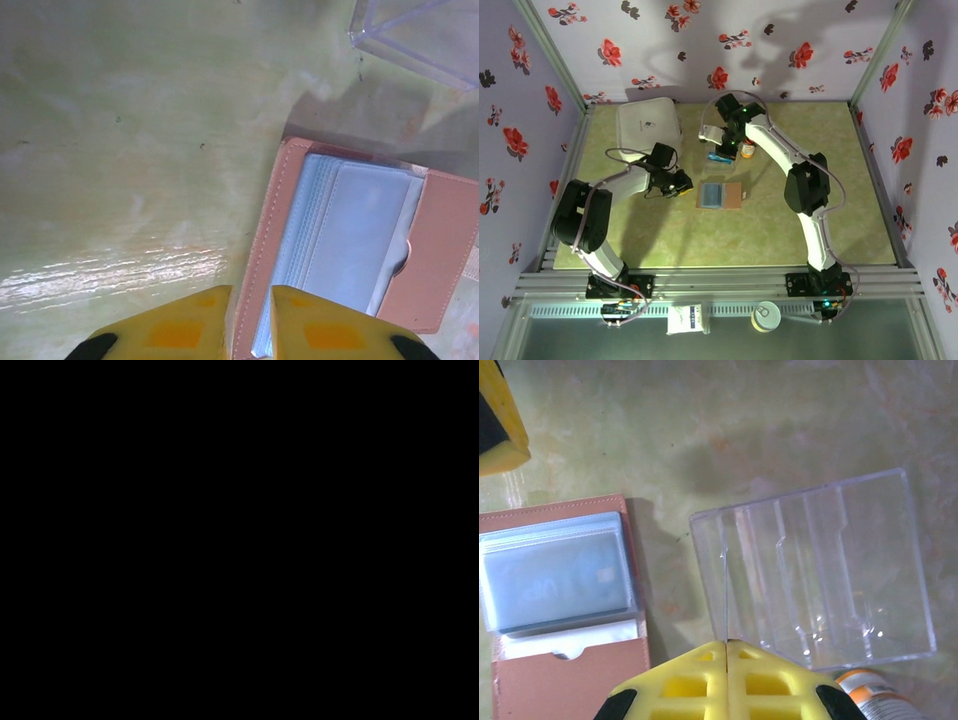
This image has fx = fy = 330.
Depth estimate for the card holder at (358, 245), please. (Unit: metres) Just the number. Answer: 0.157
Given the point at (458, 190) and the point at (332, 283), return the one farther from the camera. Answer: point at (458, 190)
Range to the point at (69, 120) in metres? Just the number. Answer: 0.091
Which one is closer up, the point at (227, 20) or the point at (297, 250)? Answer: point at (227, 20)
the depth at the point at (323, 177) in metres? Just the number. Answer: 0.133
